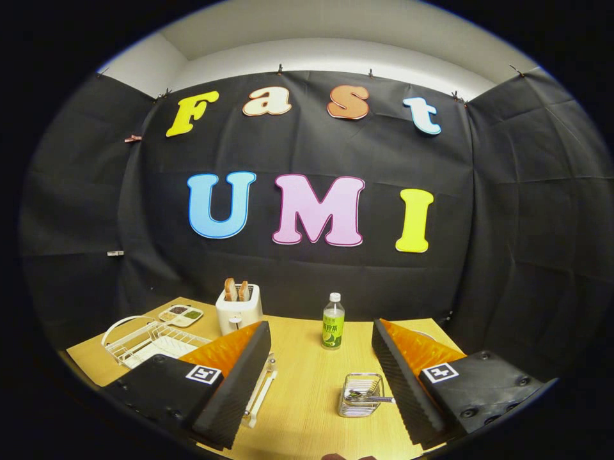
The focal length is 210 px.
Quick sanity check: the surface at (232, 216) more than 40 centimeters out from the camera?
a. Yes
b. No
a
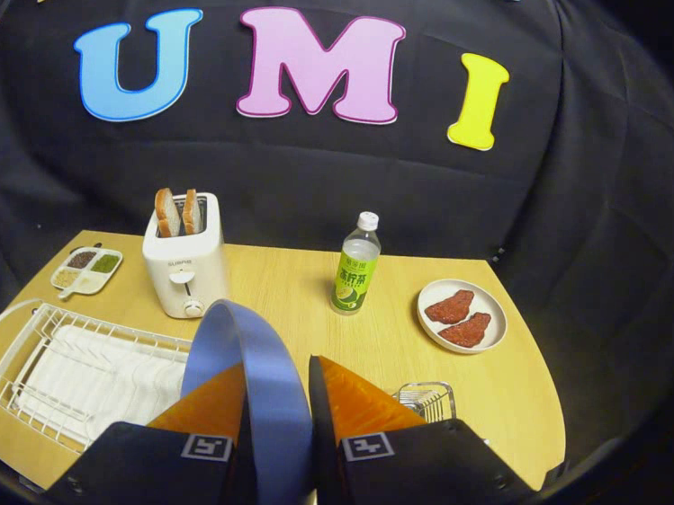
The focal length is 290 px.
Quick sanity check: the surface at (118, 297) more than 30 centimeters out from the camera?
a. Yes
b. No
a
